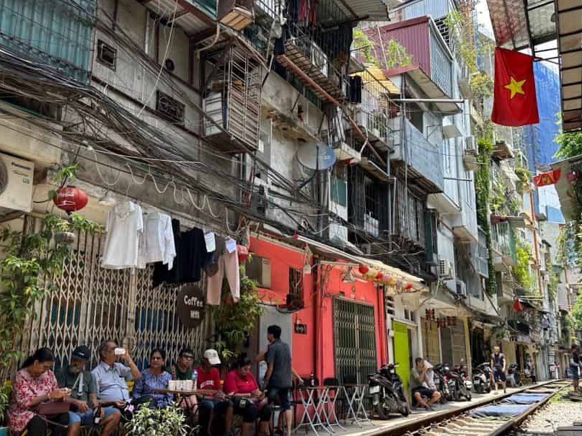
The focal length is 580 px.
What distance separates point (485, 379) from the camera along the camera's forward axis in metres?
23.9

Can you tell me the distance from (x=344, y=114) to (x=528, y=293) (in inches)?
1302

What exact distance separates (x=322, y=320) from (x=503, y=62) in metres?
7.73

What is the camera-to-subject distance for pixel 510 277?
38986 mm

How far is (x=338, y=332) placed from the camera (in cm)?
1528

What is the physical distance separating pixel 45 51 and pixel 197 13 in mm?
3548

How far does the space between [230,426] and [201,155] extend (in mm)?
5091

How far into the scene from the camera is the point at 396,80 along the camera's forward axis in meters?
21.0

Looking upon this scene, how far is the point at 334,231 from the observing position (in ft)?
50.2

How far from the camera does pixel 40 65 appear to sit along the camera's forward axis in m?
6.88

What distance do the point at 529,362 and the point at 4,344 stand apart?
48847mm

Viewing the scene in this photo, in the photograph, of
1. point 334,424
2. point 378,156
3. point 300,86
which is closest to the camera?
point 334,424

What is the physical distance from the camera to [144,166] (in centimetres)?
940

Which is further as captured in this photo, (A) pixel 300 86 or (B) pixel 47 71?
(A) pixel 300 86

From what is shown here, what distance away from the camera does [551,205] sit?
2577 inches

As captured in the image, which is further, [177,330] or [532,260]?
[532,260]

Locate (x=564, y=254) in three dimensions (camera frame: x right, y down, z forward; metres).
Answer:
(8.74, 1.15, 18.31)

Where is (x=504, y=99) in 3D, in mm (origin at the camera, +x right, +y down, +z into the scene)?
(3421, -1895, 9161)

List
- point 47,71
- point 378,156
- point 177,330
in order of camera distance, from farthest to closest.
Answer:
point 378,156, point 177,330, point 47,71

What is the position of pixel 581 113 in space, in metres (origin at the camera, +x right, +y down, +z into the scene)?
(4.97, -1.79, 9.74)

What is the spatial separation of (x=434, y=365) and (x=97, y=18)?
18.0 m

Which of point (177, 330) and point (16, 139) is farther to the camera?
point (177, 330)

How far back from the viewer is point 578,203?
14.1 meters
